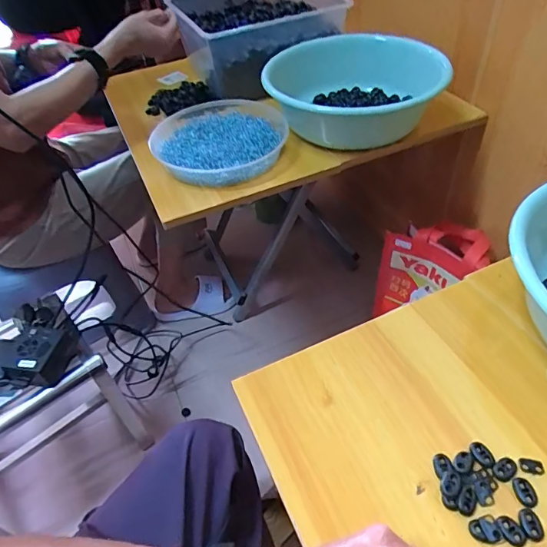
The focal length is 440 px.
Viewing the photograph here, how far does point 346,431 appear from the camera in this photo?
40.0 centimetres

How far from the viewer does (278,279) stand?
1.150 metres

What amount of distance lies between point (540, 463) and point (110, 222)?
0.695m

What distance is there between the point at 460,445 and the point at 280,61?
0.558 metres

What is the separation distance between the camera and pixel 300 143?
72.7cm

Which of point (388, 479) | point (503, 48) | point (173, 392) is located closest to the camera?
point (388, 479)

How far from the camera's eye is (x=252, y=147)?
2.079 ft

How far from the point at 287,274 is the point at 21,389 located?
2.211ft

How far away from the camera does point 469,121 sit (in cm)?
70.6

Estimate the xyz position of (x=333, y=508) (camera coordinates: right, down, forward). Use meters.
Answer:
(0.050, 0.193, 0.364)

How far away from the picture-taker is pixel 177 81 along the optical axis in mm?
771

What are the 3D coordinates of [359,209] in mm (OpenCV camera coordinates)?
(207, -153, 1057)

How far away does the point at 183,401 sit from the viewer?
933 mm

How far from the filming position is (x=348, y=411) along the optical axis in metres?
0.412

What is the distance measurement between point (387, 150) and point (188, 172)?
30.4 cm

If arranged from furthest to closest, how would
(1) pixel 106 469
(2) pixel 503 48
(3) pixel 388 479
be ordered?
(1) pixel 106 469, (2) pixel 503 48, (3) pixel 388 479

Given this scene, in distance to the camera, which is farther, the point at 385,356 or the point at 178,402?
the point at 178,402

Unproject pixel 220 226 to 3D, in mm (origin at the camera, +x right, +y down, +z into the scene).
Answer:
(-136, -121, 1128)

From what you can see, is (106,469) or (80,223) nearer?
(80,223)

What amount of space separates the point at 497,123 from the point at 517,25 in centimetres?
16.3

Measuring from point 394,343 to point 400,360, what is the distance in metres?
0.018

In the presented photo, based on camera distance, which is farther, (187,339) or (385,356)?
(187,339)

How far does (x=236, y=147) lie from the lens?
2.114 ft
